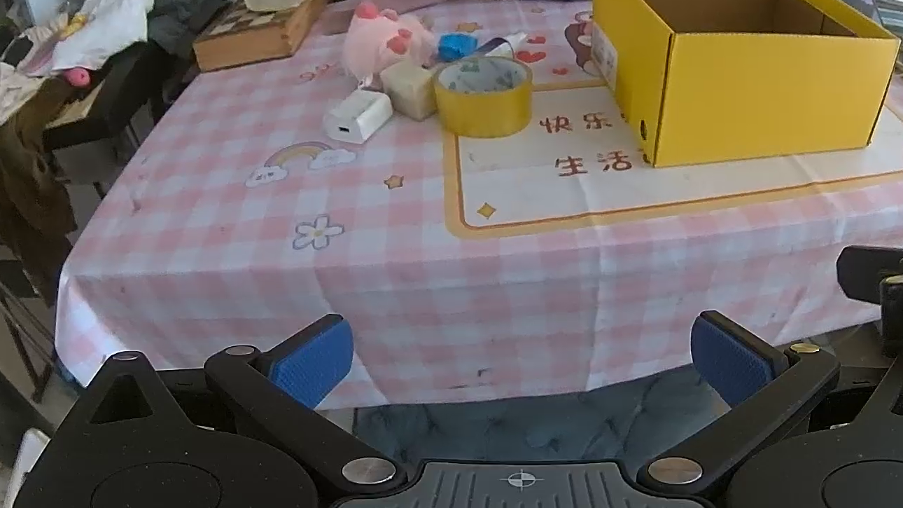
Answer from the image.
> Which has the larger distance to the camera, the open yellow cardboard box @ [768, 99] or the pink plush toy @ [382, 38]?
pink plush toy
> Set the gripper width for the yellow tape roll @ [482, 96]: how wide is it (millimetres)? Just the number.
86
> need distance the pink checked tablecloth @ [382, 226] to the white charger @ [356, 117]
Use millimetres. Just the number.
123
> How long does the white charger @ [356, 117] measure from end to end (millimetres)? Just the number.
66
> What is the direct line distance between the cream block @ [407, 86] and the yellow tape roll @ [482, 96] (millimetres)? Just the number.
81
